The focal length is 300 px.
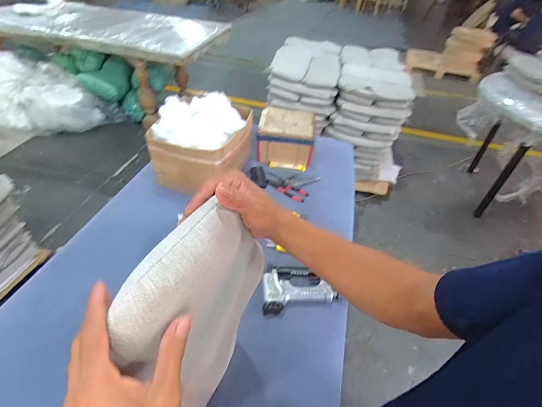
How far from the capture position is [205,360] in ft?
1.548

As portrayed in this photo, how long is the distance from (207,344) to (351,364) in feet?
3.628

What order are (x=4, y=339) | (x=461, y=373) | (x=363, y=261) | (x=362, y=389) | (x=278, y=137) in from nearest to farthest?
(x=461, y=373) → (x=363, y=261) → (x=4, y=339) → (x=278, y=137) → (x=362, y=389)

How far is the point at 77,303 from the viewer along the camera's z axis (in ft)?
2.581

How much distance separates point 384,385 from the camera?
4.263 ft

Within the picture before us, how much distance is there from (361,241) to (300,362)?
1387mm

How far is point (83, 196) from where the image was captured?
7.073 feet

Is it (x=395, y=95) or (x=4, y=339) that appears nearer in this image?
(x=4, y=339)

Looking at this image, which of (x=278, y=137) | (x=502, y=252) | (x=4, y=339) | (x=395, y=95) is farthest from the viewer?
(x=502, y=252)

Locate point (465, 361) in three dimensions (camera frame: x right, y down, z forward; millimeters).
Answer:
(182, 148, 281)

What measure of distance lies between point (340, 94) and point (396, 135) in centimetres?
43.6

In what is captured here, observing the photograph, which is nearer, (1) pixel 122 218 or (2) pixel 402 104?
(1) pixel 122 218

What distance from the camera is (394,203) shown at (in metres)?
2.154

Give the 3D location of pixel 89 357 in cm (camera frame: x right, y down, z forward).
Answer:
(-13.1, 11.1, 21.7)

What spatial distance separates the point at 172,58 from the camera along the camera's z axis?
213.2 centimetres

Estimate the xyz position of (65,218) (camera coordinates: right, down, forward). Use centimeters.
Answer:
(-144.9, 10.7, 211.7)

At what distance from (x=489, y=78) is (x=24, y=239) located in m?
2.877

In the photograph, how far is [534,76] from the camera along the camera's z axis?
5.739 feet

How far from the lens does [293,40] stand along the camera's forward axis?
95.54 inches

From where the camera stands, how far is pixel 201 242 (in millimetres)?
284

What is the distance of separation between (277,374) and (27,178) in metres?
2.368

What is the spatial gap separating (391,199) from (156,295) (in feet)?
7.135

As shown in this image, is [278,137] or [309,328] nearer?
[309,328]
